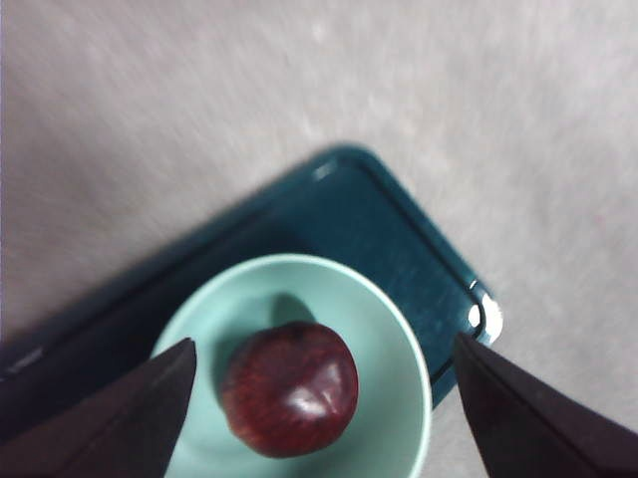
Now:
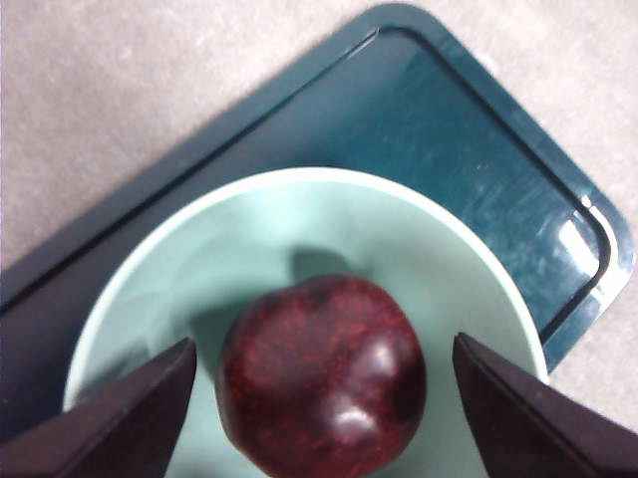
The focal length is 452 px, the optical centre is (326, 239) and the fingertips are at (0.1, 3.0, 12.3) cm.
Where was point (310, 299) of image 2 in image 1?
[292, 334]
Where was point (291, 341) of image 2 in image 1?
[281, 357]
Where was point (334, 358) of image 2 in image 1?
[305, 370]
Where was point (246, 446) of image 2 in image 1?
[248, 421]
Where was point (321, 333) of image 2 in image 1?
[298, 354]
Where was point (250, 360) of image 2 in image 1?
[255, 368]
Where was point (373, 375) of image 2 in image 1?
[328, 381]
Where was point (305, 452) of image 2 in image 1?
[285, 424]
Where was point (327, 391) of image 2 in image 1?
[300, 388]
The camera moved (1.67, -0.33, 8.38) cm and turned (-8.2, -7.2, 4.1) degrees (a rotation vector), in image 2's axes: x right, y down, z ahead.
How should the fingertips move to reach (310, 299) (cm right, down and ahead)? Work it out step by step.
In image 1: (292, 334)
Lens distortion: small
Without the rotation = (292, 334) rotated by (8.2, 7.2, -4.1) degrees = (353, 268)
Parallax in x = 353 - 310 = 43 px
Pixels from centre = 353 - 326 = 27 px
Depth = (focal length × move right - pixels from centre × move ahead) / parallax = (452 × 1.67 - 27 × 8.38) / 43 = (754.84 - 226.26) / 43 = 528.58 / 43 = 12.3 cm
Right of the camera = (x - centre x) × depth / focal length = (310 - 326) × 12.3 / 452 = -0.4 cm
Down from the camera = (y - centre y) × depth / focal length = (299 - 239) × 12.3 / 452 = 1.6 cm
Offset = (right, down, depth) - fingertips = (-0.4, 1.6, 12.3) - (0.1, 3.0, 12.3) = (-0.5, -1.4, 0.0) cm
Between the fingers? maybe
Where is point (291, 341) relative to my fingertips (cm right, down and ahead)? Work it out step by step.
In image 1: (281, 357)
Lens distortion: small
Without the rotation = (281, 357) rotated by (8.2, 7.2, -4.1) degrees = (344, 290)
Parallax in x = 344 - 291 = 53 px
Pixels from centre = 344 - 326 = 18 px
Depth = (focal length × move right - pixels from centre × move ahead) / parallax = (452 × 1.67 - 18 × 8.38) / 53 = (754.84 - 150.84) / 53 = 604 / 53 = 11.4 cm
Right of the camera = (x - centre x) × depth / focal length = (291 - 326) × 11.4 / 452 = -0.9 cm
Down from the camera = (y - centre y) × depth / focal length = (341 - 239) × 11.4 / 452 = 2.6 cm
Offset = (right, down, depth) - fingertips = (-0.9, 2.6, 11.4) - (0.1, 3.0, 12.3) = (-1.0, -0.4, -0.9) cm
Between the fingers? yes
